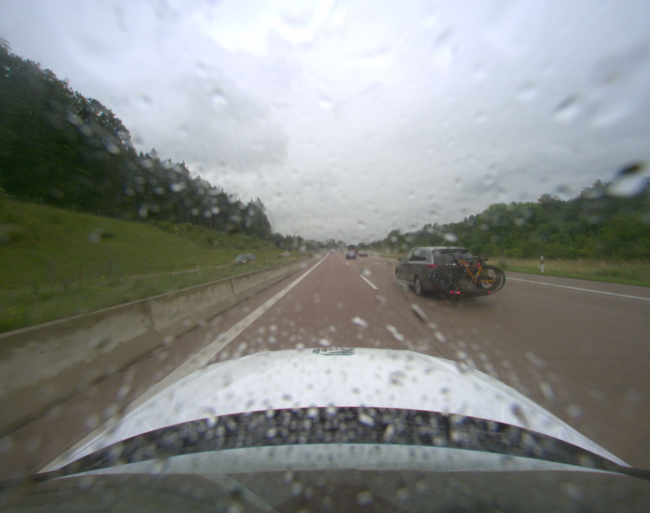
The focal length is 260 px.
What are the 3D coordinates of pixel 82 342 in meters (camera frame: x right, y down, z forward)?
(-2.93, 1.02, 3.22)

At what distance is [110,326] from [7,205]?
161 ft

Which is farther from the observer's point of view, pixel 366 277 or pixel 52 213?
pixel 52 213

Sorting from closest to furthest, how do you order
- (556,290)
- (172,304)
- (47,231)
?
1. (172,304)
2. (556,290)
3. (47,231)

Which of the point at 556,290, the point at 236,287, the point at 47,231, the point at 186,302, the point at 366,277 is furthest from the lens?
the point at 47,231

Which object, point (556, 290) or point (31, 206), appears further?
point (31, 206)

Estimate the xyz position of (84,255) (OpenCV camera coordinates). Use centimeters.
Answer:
(-2902, -13, 3183)

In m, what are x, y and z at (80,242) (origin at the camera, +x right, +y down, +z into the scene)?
(-32.55, -1.80, 35.19)

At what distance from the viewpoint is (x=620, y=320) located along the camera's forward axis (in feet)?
17.3

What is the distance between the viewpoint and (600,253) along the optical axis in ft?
79.3

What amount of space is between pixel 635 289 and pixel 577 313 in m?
5.96

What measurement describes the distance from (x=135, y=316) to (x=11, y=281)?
28.2 metres

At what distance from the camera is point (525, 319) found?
5581 millimetres

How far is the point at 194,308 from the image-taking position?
5705 millimetres

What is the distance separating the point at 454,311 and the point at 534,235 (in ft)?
130

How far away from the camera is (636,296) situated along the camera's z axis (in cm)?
770

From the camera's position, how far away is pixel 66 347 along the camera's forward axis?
3.04 m

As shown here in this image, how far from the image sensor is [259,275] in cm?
1071

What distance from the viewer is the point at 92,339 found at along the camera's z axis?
11.0ft

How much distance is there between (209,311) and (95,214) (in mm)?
68805

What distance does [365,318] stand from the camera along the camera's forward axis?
19.3ft

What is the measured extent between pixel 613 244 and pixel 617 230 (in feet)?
4.49

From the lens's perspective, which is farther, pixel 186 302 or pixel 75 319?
pixel 186 302
